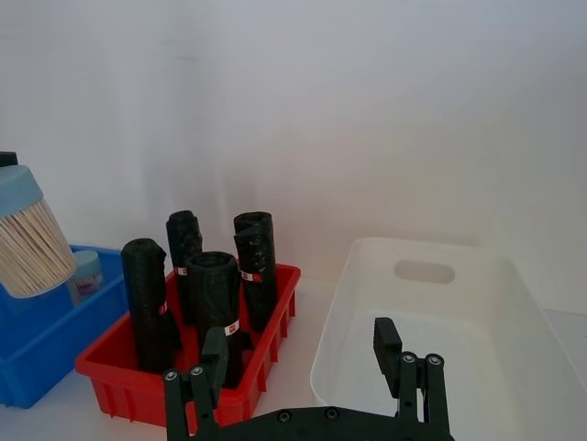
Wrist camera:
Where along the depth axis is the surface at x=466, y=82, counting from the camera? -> 45.1 cm
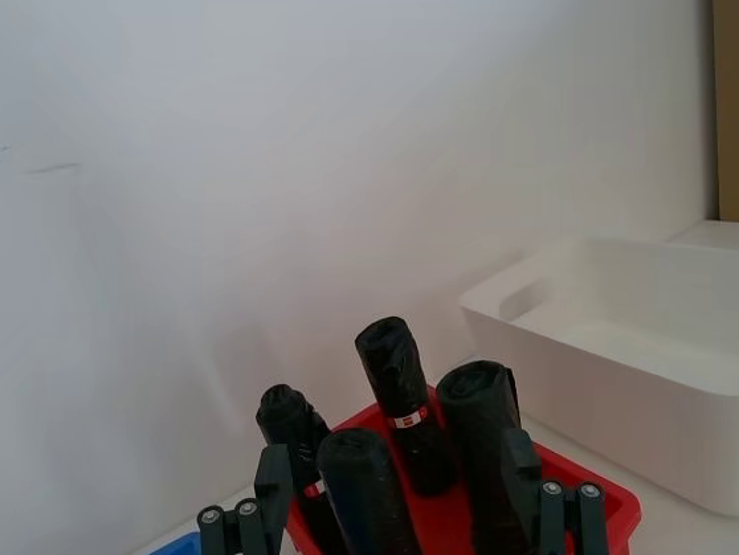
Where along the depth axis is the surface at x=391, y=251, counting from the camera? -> 57.2 cm
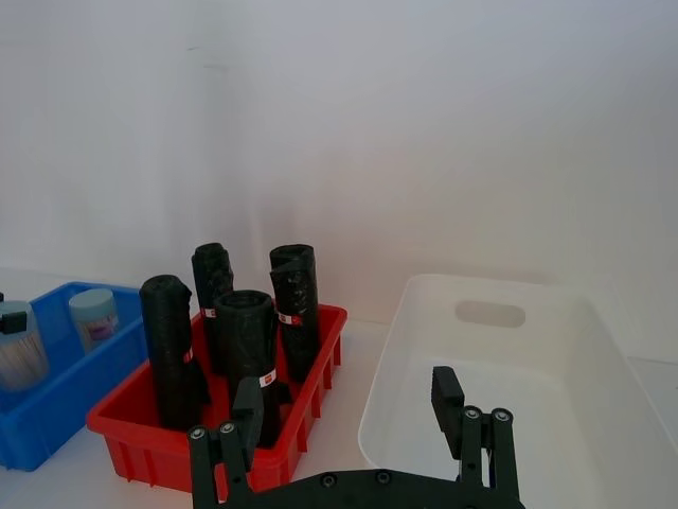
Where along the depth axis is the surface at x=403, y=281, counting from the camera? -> 57.9 cm
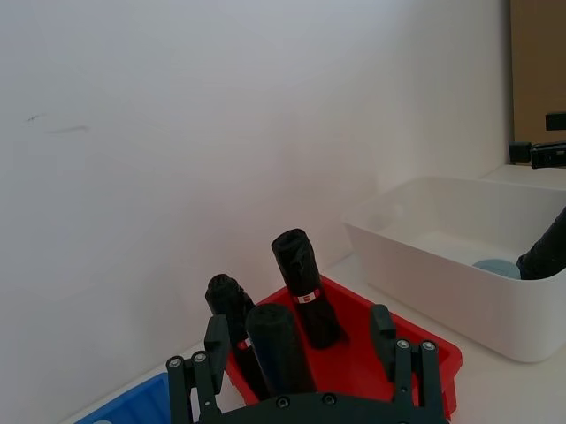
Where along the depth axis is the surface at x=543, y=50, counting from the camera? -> 70.0 cm
